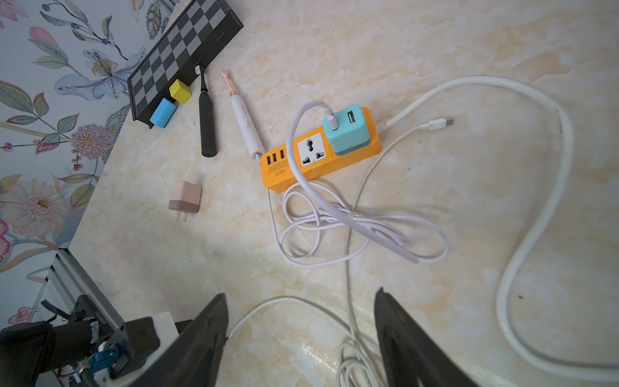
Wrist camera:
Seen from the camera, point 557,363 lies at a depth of 16.8 centimetres.
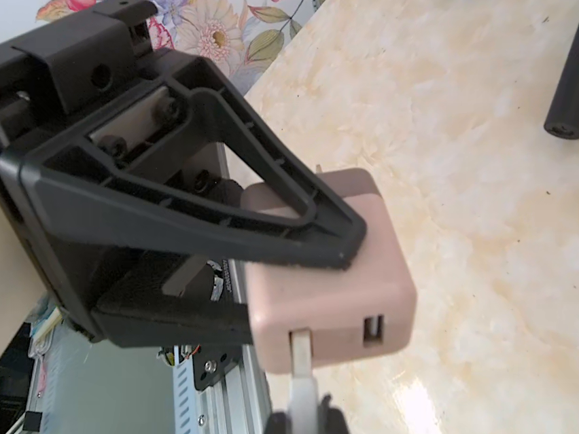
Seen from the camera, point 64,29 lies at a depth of 12.5 centimetres.
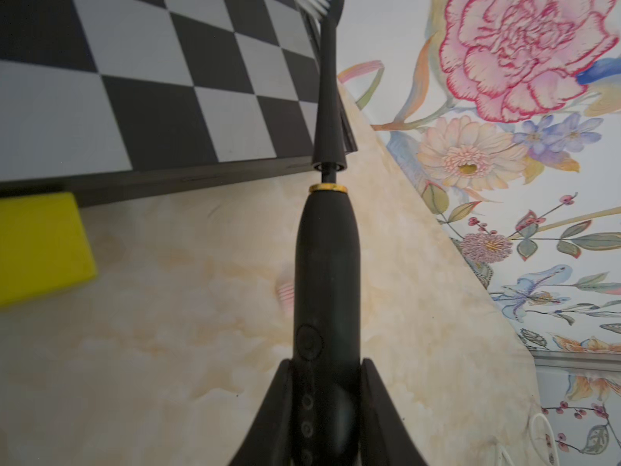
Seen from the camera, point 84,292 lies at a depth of 11.6 centimetres.
